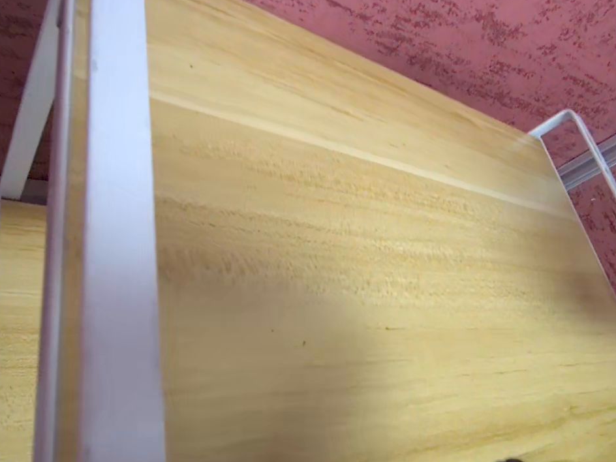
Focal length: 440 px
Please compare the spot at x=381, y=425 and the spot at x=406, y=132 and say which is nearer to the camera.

spot at x=381, y=425

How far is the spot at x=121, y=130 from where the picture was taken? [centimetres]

10.5

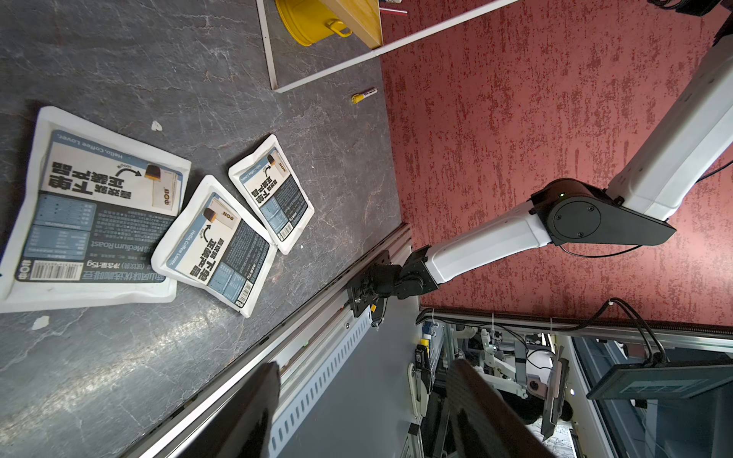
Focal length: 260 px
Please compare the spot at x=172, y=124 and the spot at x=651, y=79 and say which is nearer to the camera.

spot at x=172, y=124

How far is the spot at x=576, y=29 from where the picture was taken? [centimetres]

56.5

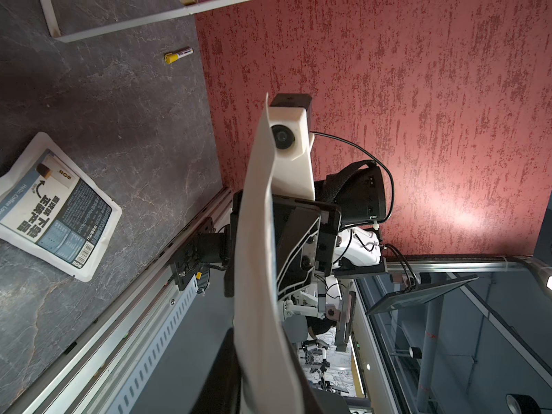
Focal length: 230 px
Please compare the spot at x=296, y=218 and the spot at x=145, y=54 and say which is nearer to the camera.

spot at x=296, y=218

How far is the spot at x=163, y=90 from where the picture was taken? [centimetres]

42.6

